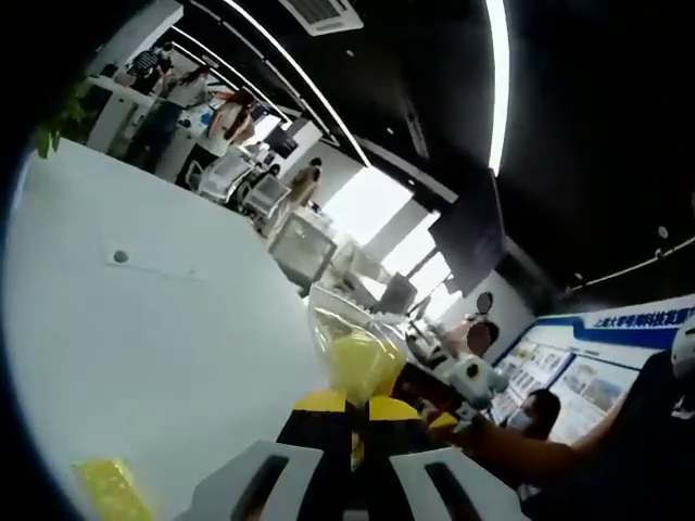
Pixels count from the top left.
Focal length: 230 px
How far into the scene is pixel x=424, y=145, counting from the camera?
About 106 in
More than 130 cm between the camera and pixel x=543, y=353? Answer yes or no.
Yes
